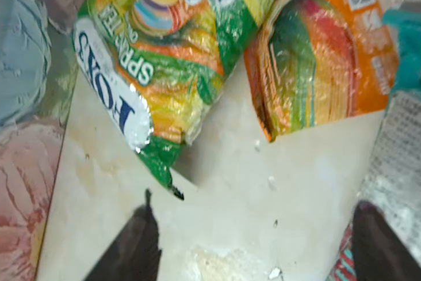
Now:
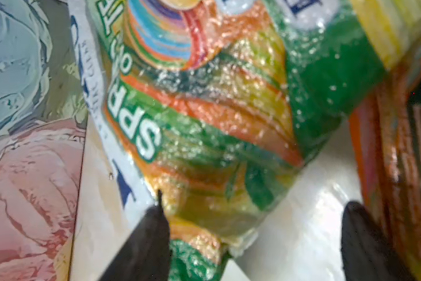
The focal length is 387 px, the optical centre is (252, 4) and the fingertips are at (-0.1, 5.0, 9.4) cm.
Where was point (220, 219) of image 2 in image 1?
[183, 112]
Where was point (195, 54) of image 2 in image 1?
[174, 24]
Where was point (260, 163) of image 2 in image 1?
[204, 75]
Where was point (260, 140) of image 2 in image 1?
[205, 62]
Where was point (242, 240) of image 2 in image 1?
[193, 129]
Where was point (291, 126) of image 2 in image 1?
[219, 54]
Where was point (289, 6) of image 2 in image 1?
out of view
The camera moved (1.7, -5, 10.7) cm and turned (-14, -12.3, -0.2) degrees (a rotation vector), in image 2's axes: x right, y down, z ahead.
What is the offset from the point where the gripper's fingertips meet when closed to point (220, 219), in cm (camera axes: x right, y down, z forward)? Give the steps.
Same point in image 1: (183, 112)
Lens distortion: small
Without the rotation = (183, 112) rotated by (14, 12.3, 0.2) degrees = (268, 14)
Parallax in y = 14 − 219 = -205 px
Pixels from centre = 14 − 4 = 10 px
Depth = (focal length × move down − pixels from centre × move ahead) / parallax = (387 × (-5) − 10 × 10.7) / (-205) = (-1935 − 107) / (-205) = -2042 / (-205) = 10.0 cm
Right of the camera ≈ -0.8 cm
Down from the camera ≈ 5.2 cm
Offset = (right, down, depth) − fingertips = (-0.8, 5.2, 10.0) − (-0.1, 5.0, 9.4) = (-0.7, 0.2, 0.6) cm
Would closing now pinch that exact spot? yes
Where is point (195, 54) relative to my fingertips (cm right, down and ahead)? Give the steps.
Same point in image 1: (174, 24)
Lens distortion: small
Without the rotation = (174, 24) rotated by (14, 12.3, 0.2) degrees = (258, -71)
Parallax in y = -71 − 54 = -125 px
Pixels from centre = -71 − 4 = -75 px
Depth = (focal length × move down − pixels from centre × move ahead) / parallax = (387 × (-5) − (-75) × 10.7) / (-125) = (-1935 − (-802.5)) / (-125) = -1132.5 / (-125) = 9.1 cm
Right of the camera = (x − centre x) × depth / focal length = (195 − 252) × 9.1 / 387 = -1.3 cm
Down from the camera = (y − centre y) × depth / focal length = (54 − 4) × 9.1 / 387 = 1.2 cm
Offset = (right, down, depth) − fingertips = (-1.3, 1.2, 9.1) − (-0.1, 5.0, 9.4) = (-1.2, -3.8, -0.3) cm
Would closing now pinch that exact spot? no
